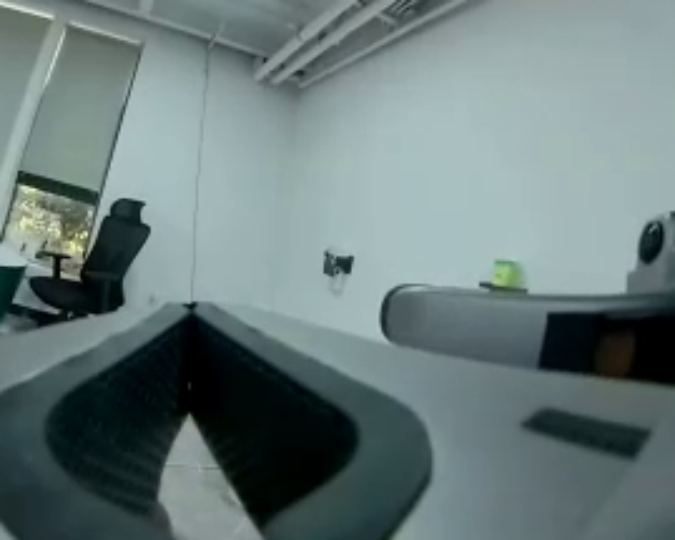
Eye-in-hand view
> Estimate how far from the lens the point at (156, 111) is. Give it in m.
about 2.66 metres
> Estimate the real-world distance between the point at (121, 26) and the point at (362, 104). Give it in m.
about 2.15 metres
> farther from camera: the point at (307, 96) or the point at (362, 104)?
the point at (307, 96)
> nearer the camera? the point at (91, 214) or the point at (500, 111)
the point at (500, 111)
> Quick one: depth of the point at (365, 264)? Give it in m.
about 2.36 metres
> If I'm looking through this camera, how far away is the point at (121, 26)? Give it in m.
about 2.35 metres
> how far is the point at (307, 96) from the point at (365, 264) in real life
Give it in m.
about 1.75 metres
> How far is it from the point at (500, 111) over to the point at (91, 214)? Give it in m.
about 2.88 metres
